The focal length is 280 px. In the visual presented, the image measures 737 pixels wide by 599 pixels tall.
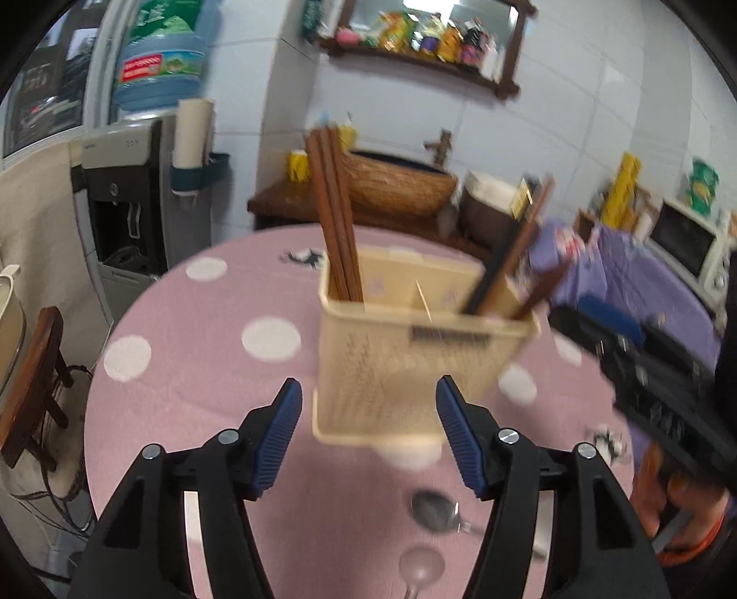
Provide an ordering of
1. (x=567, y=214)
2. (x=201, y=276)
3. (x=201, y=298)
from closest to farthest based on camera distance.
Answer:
(x=201, y=298) → (x=201, y=276) → (x=567, y=214)

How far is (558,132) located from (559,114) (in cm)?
9.0

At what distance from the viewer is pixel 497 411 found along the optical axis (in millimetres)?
293

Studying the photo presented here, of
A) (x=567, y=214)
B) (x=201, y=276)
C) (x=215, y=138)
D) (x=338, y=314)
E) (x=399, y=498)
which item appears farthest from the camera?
(x=567, y=214)

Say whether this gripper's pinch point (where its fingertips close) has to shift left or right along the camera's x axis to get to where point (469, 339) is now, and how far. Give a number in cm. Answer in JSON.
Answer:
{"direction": "right", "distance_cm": 5.9}

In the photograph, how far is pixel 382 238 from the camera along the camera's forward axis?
61.5cm

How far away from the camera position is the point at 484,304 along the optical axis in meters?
0.210

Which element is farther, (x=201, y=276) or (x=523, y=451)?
(x=201, y=276)

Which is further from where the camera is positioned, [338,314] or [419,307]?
[419,307]

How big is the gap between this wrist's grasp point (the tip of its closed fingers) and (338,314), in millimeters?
36

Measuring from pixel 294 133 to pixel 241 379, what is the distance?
933mm

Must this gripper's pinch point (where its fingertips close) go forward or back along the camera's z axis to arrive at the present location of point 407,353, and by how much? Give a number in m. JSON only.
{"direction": "forward", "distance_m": 0.029}

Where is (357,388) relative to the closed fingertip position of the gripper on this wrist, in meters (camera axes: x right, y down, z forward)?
(-0.007, 0.017, 0.049)

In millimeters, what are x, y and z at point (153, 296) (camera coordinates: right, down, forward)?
(-311, -18, 320)

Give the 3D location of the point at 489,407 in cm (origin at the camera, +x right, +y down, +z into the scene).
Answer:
(14.1, 11.5, 29.6)

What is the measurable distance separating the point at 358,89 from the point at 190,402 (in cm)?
113.5

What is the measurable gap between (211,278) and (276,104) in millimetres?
619

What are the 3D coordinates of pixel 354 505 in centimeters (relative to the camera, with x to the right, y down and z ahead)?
(-1.2, 15.8, 18.8)

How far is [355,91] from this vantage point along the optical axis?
855 millimetres

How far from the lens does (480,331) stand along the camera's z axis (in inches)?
6.01

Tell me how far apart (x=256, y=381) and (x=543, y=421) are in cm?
34.3

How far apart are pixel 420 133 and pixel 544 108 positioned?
574 millimetres

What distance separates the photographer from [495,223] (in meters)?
0.660

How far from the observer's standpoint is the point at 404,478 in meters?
0.215

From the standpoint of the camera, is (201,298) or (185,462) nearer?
(185,462)

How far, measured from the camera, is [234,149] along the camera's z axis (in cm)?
65.7

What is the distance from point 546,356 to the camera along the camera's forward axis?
0.396 meters
